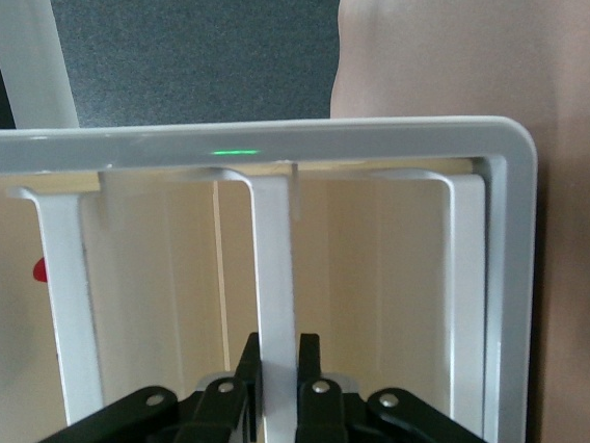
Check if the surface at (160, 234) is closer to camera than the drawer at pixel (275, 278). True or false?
false
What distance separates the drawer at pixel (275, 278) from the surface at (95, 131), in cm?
6.8cm
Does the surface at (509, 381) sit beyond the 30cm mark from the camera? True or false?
false
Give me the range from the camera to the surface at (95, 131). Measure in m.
0.118m
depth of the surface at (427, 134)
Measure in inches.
4.9in
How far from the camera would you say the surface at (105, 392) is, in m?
0.135m
